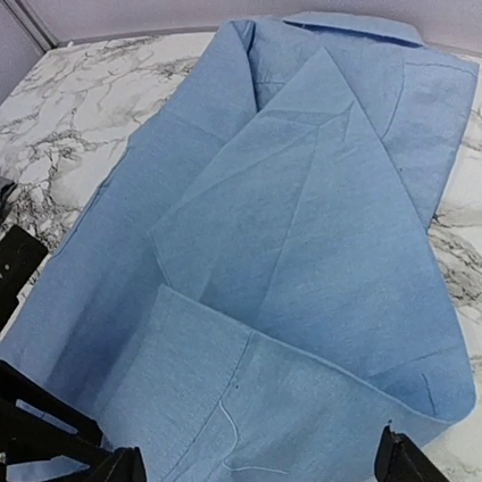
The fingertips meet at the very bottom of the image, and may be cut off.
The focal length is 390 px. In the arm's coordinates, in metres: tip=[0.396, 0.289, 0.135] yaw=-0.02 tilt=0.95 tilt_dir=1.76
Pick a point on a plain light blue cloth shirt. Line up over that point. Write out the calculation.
Plain light blue cloth shirt: pixel (240, 306)
Where the gripper would land: (299, 461)
Offset right in the picture ≈ -0.040 m
Offset up in the picture ≈ 0.093 m
Picture right, in the arm's axes = (cos(yaw), sin(yaw)) = (cos(-0.02), sin(-0.02)) = (1.000, -0.020)
Picture up, in the arm's axes = (-sin(yaw), cos(yaw)) = (0.020, 1.000)
Move = offset right * picture right + offset up * picture up = -0.040 * (1.000, -0.020) + 0.093 * (0.020, 1.000) = (-0.038, 0.094) m
New position = tip + move = (0.396, 0.289) + (-0.038, 0.094) = (0.358, 0.383) m
Length of the move = sqrt((-0.038)^2 + 0.094^2) = 0.101 m
Already lined up (within 0.02 m)? 0.101 >= 0.02, so no
